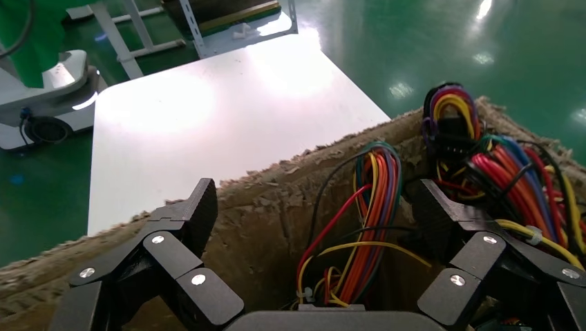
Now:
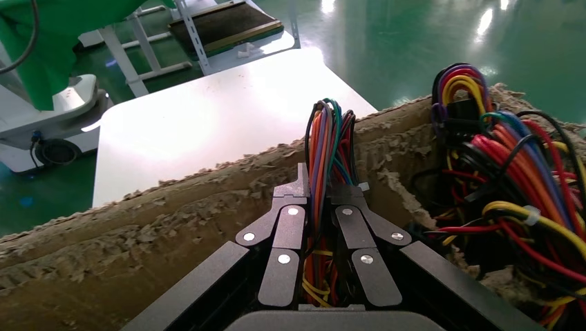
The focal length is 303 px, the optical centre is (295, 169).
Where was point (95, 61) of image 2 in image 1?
[84, 35]
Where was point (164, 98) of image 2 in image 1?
[160, 82]
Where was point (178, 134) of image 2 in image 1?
[175, 120]
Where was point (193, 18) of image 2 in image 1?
out of view
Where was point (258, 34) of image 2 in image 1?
[255, 14]
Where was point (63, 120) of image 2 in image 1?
[53, 97]
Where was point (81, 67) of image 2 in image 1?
[70, 42]
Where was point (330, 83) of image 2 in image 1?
[328, 73]
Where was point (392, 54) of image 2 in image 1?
[390, 39]
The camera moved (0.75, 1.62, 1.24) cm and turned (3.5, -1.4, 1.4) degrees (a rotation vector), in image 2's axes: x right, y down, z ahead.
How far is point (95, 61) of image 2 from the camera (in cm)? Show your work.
Same point in image 1: (84, 35)
Lens distortion: small
Corrected for the turn = (84, 35) rotated by (-3.5, 1.4, -1.4) degrees = (97, 63)
Shift in x = 97 - 95 = 2 px, too small to triangulate
Estimated depth: about 285.1 cm
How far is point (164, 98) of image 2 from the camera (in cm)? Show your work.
Same point in image 1: (160, 82)
Lens distortion: small
Corrected for the turn = (160, 82) rotated by (-3.5, 1.4, -1.4) degrees = (169, 106)
Shift in y = 106 - 98 = 8 px, too small to triangulate
Estimated depth: about 79.1 cm
